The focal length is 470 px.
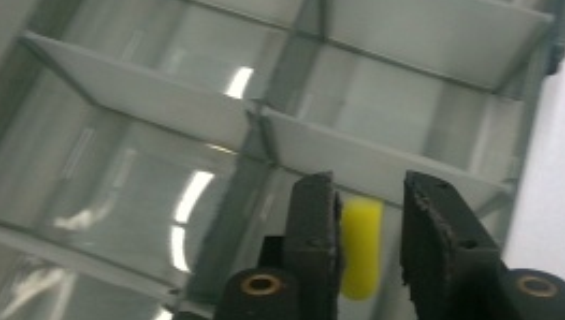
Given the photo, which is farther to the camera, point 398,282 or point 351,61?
point 351,61

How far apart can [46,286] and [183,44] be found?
90 mm

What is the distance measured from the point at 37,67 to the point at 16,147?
2.9 centimetres

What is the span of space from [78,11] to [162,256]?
0.075 meters

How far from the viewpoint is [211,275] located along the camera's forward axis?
11.7 cm

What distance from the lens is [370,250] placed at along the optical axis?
0.307 ft

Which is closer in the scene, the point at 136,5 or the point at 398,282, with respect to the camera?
the point at 398,282

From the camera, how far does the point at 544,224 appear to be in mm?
142

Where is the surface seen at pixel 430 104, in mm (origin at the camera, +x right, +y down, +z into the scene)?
(51, -19, 156)

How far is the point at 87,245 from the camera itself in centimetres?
15.0

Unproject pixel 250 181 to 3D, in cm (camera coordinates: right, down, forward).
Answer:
(-0.8, 0.6, 12.9)

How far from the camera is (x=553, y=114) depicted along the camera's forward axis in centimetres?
15.4

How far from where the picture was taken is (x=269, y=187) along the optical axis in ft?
0.489

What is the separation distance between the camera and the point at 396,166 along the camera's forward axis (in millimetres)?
113

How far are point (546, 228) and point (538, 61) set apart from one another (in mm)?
57

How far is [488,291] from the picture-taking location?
6.0 centimetres

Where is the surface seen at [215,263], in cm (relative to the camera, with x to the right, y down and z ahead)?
(-1.6, 2.6, 11.8)

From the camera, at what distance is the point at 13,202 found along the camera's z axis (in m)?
0.153

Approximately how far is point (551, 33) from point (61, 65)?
5.18 inches

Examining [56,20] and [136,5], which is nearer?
[56,20]

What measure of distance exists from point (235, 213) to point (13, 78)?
0.066m
